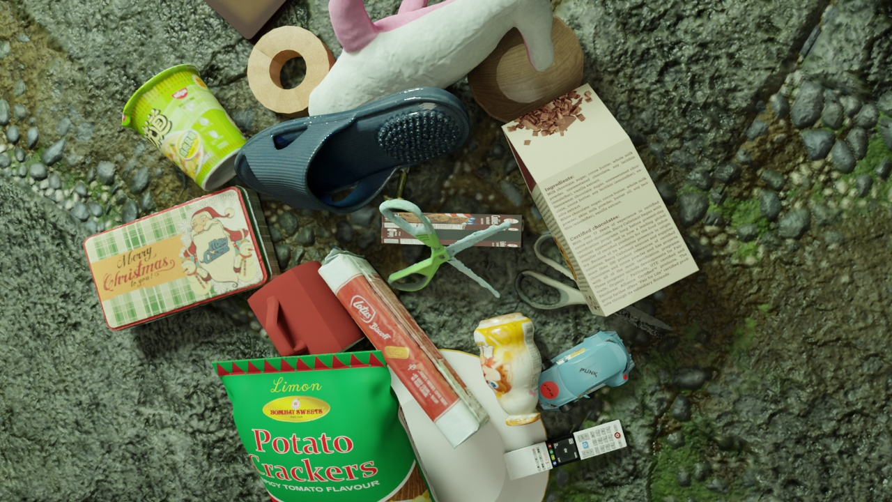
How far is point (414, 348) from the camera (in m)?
0.62
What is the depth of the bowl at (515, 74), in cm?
65.5
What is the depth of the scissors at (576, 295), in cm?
65.5
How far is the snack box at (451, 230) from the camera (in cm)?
66.0
